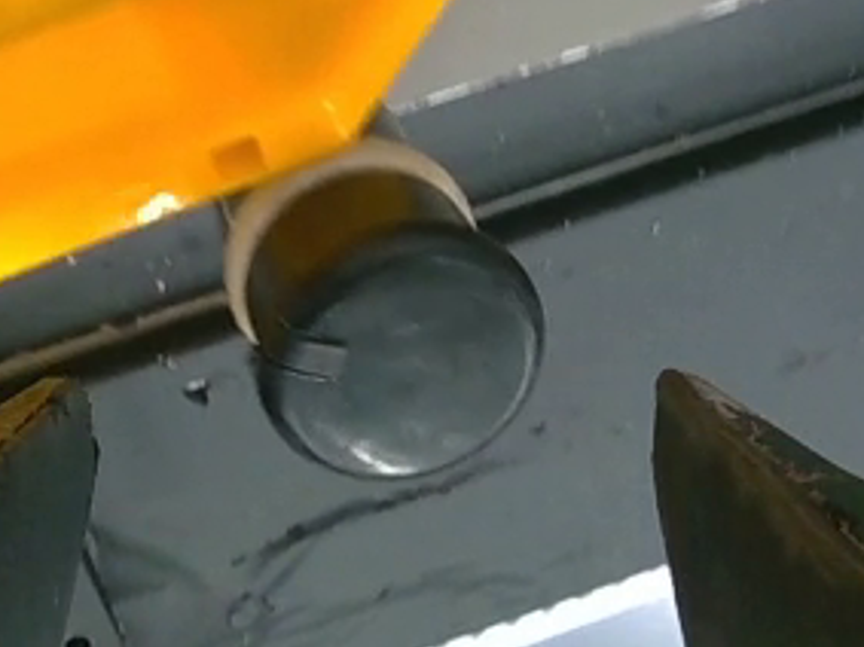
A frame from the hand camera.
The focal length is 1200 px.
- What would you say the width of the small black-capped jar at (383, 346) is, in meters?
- 0.037 m.
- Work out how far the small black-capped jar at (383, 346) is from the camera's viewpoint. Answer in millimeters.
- 159 mm.
